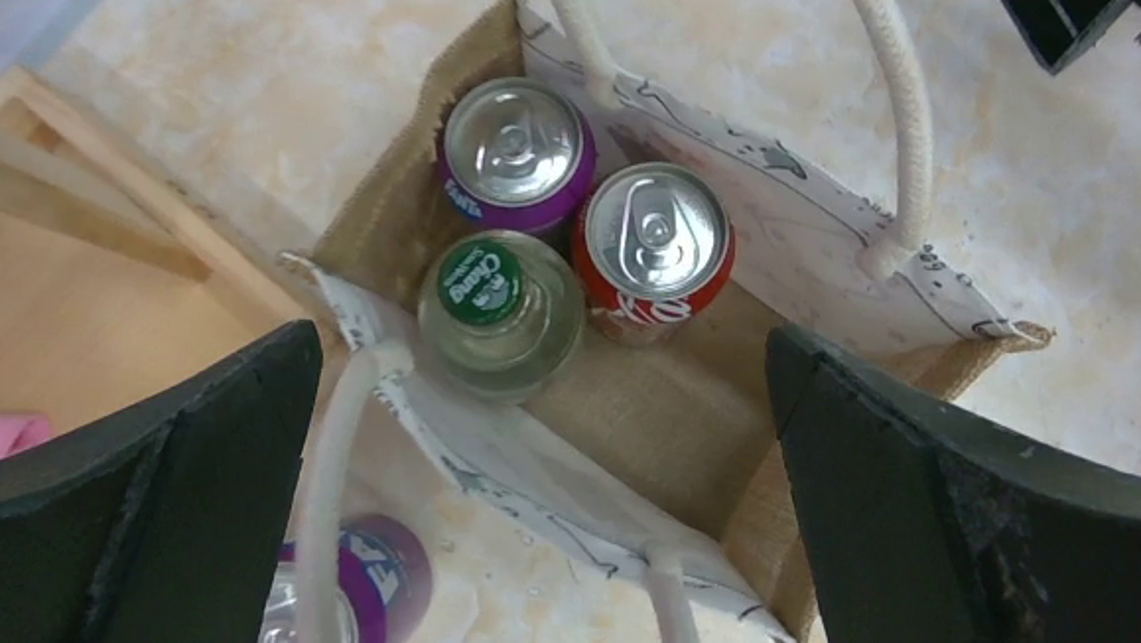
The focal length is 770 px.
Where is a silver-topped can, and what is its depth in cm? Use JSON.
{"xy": [517, 160], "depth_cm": 30.1}
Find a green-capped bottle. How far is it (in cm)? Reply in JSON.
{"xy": [499, 302], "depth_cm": 23.4}
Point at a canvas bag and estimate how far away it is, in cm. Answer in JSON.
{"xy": [643, 452], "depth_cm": 38.1}
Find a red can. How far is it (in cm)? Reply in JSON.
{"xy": [653, 235], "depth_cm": 29.0}
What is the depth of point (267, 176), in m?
0.430
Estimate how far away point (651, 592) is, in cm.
22.7
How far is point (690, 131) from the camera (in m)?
0.279
